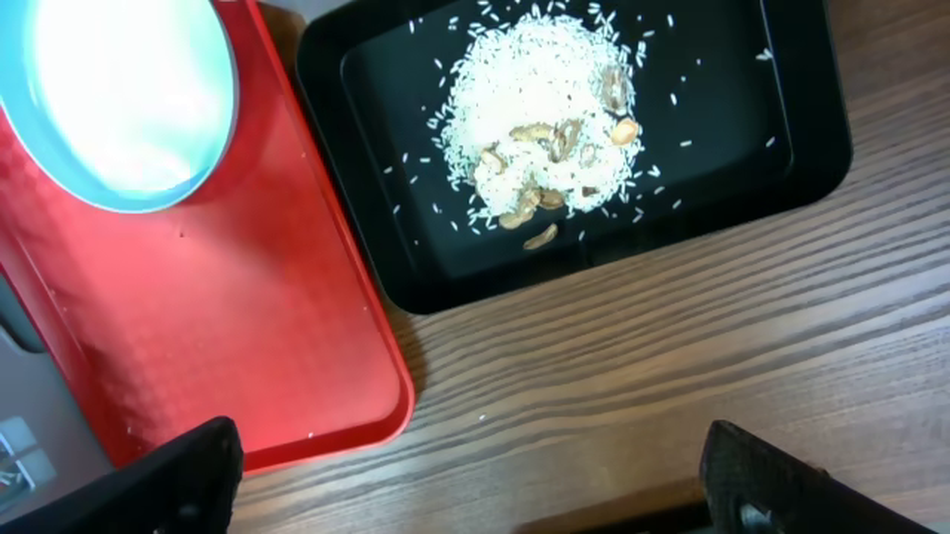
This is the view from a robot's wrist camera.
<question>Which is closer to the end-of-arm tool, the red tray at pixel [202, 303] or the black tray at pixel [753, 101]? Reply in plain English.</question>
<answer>The jaws are nearer to one of the red tray at pixel [202, 303] and the black tray at pixel [753, 101], namely the black tray.</answer>
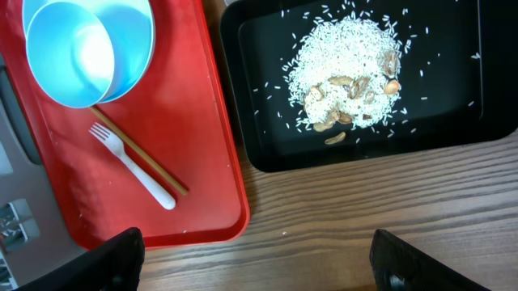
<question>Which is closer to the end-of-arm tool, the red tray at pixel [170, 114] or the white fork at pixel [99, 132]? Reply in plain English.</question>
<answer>The jaws are nearer to one of the red tray at pixel [170, 114] and the white fork, namely the red tray.</answer>
